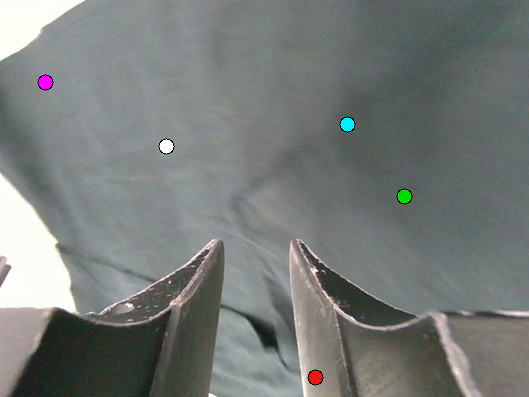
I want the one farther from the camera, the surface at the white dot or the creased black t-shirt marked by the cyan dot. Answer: surface at the white dot
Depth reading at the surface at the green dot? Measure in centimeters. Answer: 14.5
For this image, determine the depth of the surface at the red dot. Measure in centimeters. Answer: 8.3
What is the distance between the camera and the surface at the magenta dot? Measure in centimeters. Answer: 29.9
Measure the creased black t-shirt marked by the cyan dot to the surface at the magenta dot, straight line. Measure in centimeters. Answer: 29.5
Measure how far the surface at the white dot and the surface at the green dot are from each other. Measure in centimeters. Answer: 16.2
